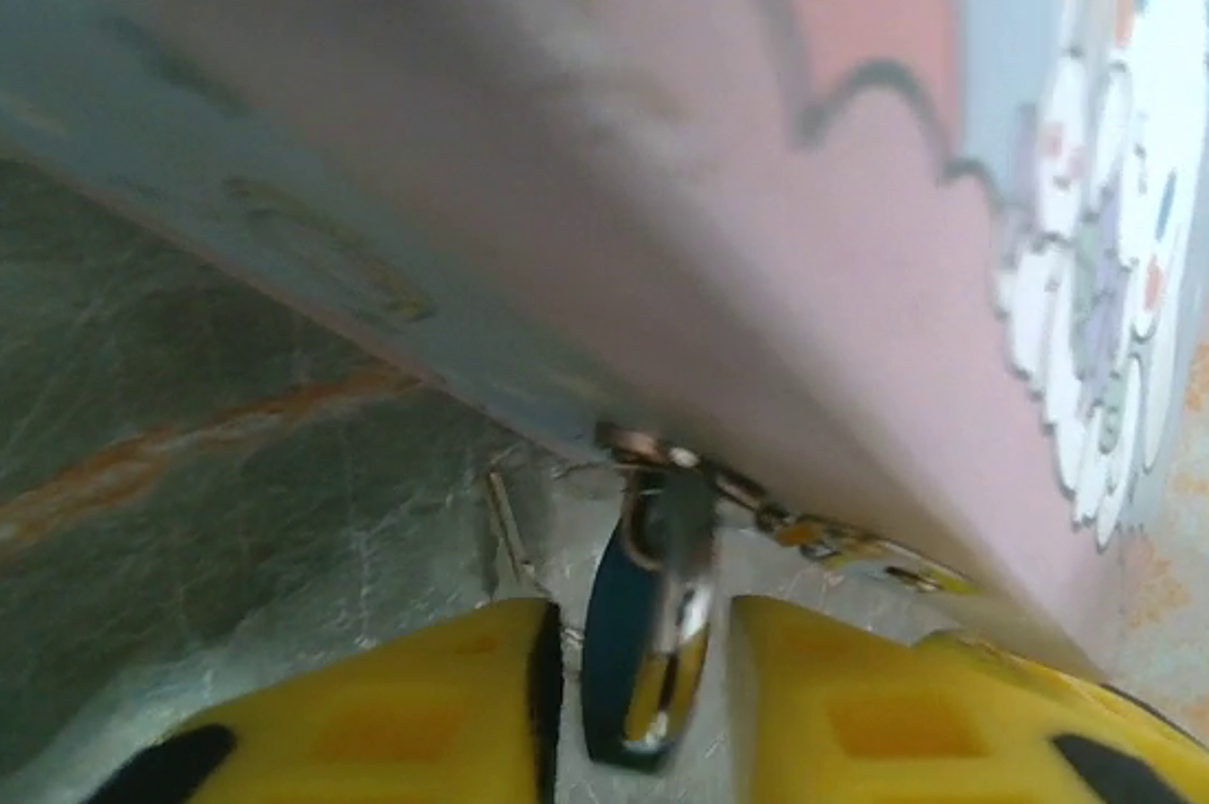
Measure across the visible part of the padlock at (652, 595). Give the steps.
Actual size ≈ 3.0 cm
Edge pixels: (629, 770), (669, 470)
Apparent size = √((669 - 629)² + (770 - 470)²) = 303 px
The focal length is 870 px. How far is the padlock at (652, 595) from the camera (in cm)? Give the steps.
Distance = focal length · actual size / apparent size = 870 · 3.0 / 303 = 8.6 cm
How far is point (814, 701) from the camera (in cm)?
6.8
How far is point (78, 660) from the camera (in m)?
0.083
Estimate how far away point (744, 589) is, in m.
0.191
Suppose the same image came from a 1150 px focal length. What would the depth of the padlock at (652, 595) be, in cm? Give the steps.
Distance = focal length · actual size / apparent size = 1150 · 3.0 / 303 = 11.4 cm
